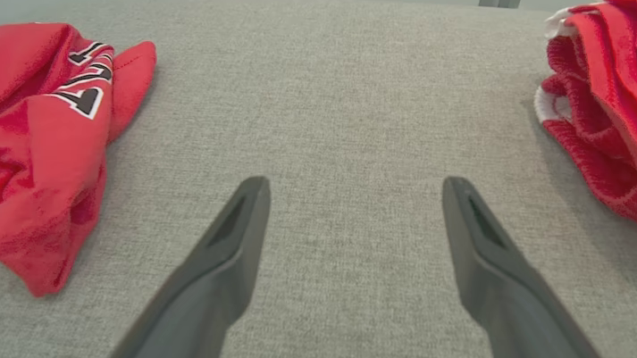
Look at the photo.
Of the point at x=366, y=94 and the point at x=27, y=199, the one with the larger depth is the point at x=366, y=94.
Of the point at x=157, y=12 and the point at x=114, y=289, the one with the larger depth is the point at x=157, y=12.
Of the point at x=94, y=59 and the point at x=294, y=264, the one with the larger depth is the point at x=94, y=59.
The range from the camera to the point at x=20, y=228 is 0.154 m.
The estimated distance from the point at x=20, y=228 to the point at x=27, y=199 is 0.010 m.
